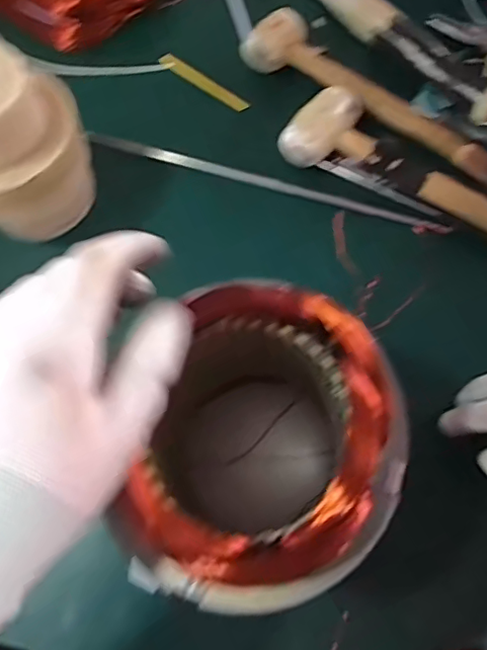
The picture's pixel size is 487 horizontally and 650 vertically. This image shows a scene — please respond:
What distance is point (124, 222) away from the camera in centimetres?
48.7

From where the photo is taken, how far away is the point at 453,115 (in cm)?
50.3

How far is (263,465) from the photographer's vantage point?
16.30 inches

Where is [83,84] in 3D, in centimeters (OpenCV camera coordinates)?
(-16.5, -25.0, 55.8)

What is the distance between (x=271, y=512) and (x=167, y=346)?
0.710ft

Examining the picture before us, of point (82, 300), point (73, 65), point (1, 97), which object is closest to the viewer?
point (82, 300)

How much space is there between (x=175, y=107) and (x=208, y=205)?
143 mm

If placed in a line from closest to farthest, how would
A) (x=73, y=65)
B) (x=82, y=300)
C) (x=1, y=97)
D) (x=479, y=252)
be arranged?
(x=82, y=300)
(x=1, y=97)
(x=479, y=252)
(x=73, y=65)

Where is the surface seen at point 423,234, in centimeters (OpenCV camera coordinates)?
(15.5, -8.0, 47.5)

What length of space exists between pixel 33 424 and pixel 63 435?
1.1 cm

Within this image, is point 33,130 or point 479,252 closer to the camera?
point 33,130

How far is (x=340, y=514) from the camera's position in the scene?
26.8 cm

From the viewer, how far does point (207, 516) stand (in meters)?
0.405

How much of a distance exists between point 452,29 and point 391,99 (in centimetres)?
11.6

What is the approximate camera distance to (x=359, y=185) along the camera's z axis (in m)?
0.492

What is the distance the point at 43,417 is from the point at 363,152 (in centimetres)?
37.0

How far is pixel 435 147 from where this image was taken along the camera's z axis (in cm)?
47.9

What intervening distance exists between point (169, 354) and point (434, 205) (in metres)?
0.319

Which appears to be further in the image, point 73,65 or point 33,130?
point 73,65

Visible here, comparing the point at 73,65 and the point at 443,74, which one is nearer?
the point at 443,74

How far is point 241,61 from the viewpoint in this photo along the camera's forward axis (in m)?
0.542

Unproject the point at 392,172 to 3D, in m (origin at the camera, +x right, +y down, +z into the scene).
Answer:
(0.132, -0.137, 0.483)

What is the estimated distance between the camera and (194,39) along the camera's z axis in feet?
1.854
